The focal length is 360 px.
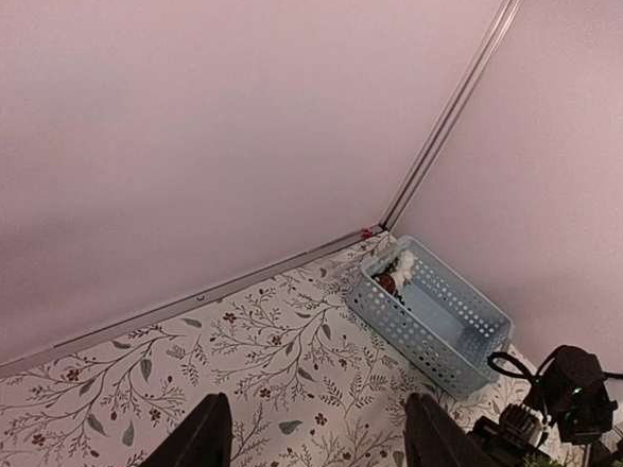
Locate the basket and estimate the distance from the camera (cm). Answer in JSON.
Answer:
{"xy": [418, 341], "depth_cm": 55.1}

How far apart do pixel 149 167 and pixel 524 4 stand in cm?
79.0

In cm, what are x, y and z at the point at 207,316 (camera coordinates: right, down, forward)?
(-14.9, 11.9, 49.6)

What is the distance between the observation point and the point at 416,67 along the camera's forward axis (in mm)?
551

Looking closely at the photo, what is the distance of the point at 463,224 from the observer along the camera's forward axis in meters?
0.807

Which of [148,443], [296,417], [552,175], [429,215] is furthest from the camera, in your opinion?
[429,215]

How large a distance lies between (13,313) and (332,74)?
476 mm

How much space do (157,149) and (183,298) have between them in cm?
25.8

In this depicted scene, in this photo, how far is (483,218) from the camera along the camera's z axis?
30.31 inches

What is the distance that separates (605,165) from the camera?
1.834 feet

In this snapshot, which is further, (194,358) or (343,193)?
(343,193)

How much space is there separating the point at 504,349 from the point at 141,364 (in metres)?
0.586

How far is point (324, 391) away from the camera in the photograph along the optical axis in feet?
1.552

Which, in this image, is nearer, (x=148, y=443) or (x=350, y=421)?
(x=148, y=443)

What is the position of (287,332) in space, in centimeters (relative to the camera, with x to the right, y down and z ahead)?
(-3.7, 14.9, 53.0)

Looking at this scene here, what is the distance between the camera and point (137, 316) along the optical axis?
452 millimetres

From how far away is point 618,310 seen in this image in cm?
58.6

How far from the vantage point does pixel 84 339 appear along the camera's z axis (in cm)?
38.6
